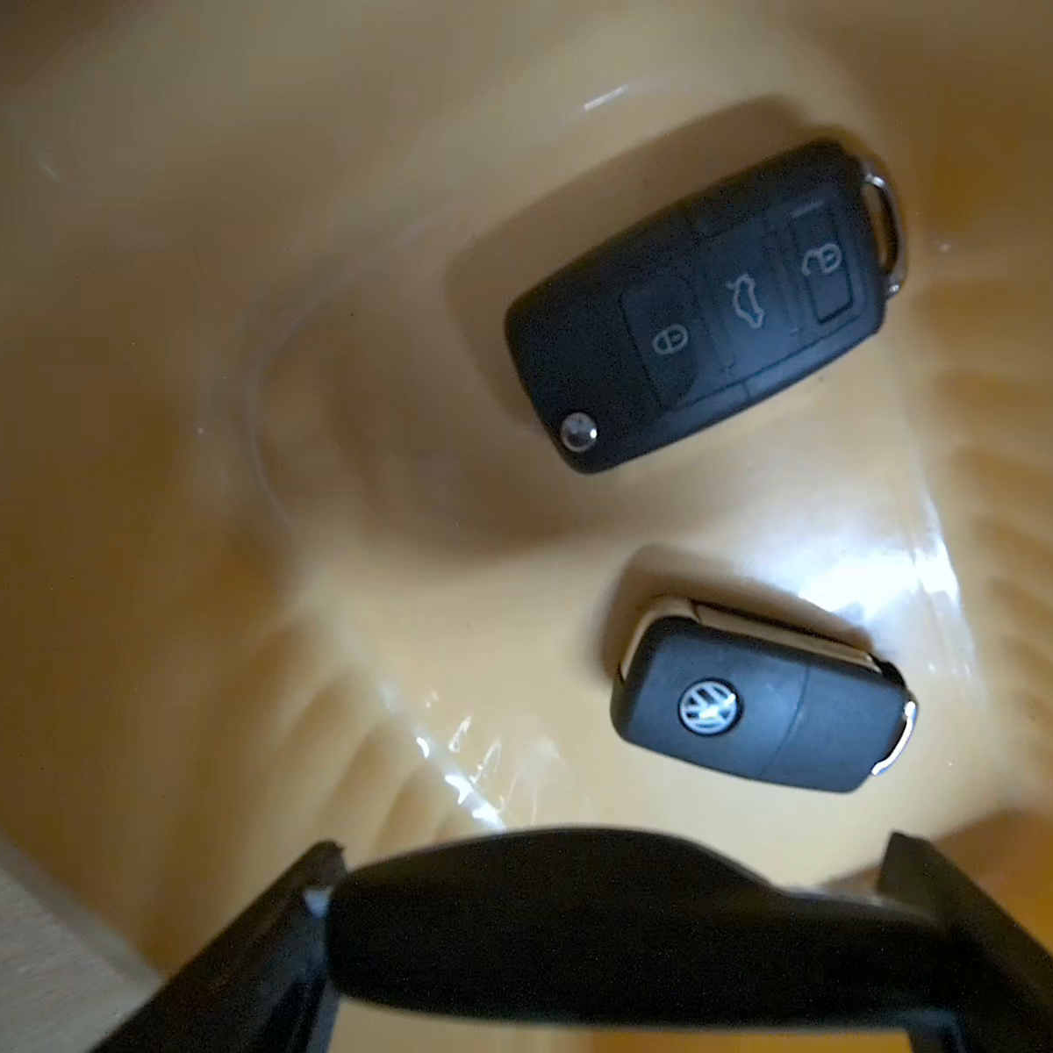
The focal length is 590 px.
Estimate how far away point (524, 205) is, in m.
0.103
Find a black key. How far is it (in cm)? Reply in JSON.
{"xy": [563, 940], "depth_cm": 6.3}
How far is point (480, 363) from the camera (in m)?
0.113
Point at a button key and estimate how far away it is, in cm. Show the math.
Position in the image: (700, 311)
Edge pixels: (530, 397), (896, 214)
Size in pixels = √((896 - 530)² + (397 - 214)²) = 409 px
Actual size ≈ 7.4 cm
Distance = focal length · actual size / size in pixels = 590 · 7.4 / 409 = 10.7 cm
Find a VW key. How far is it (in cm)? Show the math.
Position in the image: (755, 705)
Edge pixels: (625, 665), (906, 743)
Size in pixels = √((906 - 625)² + (743 - 665)²) = 292 px
Actual size ≈ 6.5 cm
Distance = focal length · actual size / size in pixels = 590 · 6.5 / 292 = 13.1 cm
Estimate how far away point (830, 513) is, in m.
0.126
